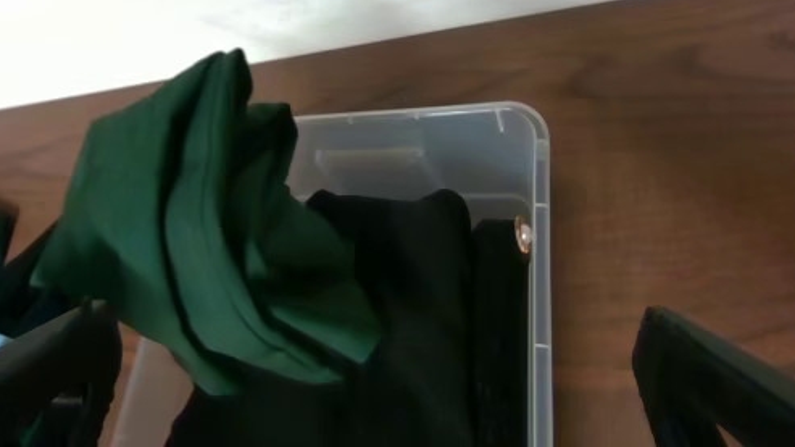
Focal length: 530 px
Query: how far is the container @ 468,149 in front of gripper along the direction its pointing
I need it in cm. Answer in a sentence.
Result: For the fingertips to be even with the container @ 468,149, the arm must advance 29.2 centimeters.
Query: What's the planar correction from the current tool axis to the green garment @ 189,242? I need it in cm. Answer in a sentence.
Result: In gripper coordinates, pointing the fingers straight at the green garment @ 189,242 calls for a shift of 7.9 centimeters left and 5.4 centimeters down.
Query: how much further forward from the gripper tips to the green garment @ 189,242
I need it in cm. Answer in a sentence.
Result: The along-axis distance from the fingertips to the green garment works out to 11.3 centimeters.
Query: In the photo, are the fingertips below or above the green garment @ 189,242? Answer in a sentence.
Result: The fingertips appear below the green garment @ 189,242 in the photo.
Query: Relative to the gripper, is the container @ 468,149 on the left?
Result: no
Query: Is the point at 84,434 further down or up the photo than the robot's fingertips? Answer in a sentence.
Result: The point at 84,434 is further down in the photo.
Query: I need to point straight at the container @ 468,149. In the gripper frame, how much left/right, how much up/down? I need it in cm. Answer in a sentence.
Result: To center the container @ 468,149 on the tool axis, the gripper moves 6.8 centimeters right and 9.0 centimeters down.
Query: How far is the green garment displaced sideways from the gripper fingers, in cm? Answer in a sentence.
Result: The arm's lateral step to align the jaws with the green garment is 7.9 centimeters left.
